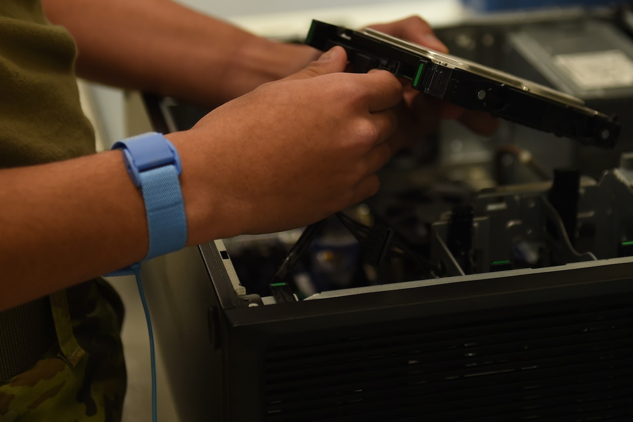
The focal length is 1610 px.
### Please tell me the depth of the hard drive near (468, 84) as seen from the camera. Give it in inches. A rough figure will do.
The range from the camera to the hard drive near (468, 84) is 29 inches.

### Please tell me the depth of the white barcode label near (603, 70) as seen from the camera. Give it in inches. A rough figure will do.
The range from the camera to the white barcode label near (603, 70) is 36 inches.

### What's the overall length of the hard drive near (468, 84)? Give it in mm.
At its longest, the hard drive near (468, 84) measures roughly 150 millimetres.

